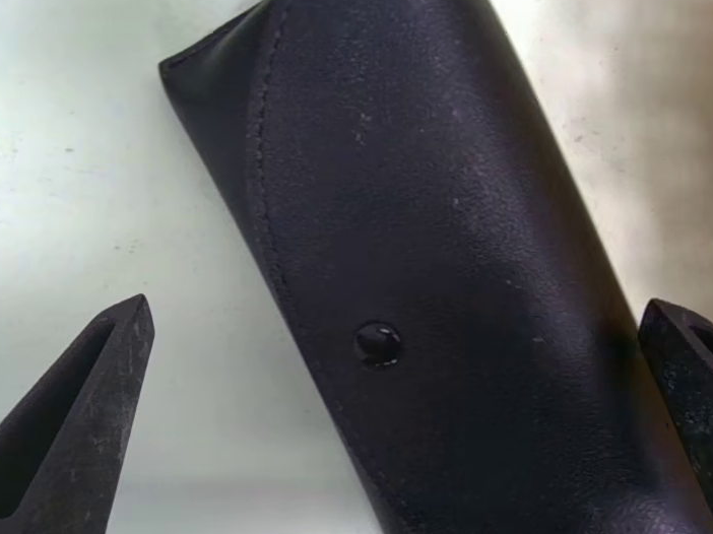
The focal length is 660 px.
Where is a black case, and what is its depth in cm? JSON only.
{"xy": [354, 102], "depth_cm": 12.6}
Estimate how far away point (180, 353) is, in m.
0.169
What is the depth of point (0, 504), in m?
0.077
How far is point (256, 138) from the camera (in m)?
0.131
